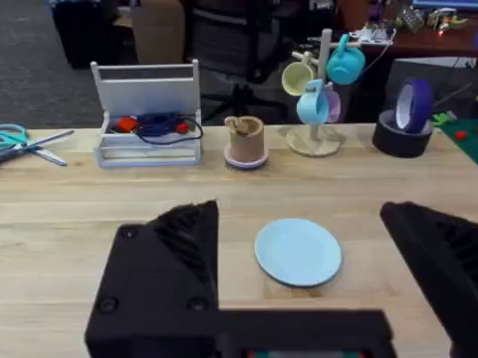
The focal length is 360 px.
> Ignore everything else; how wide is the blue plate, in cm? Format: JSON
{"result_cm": 11.4}
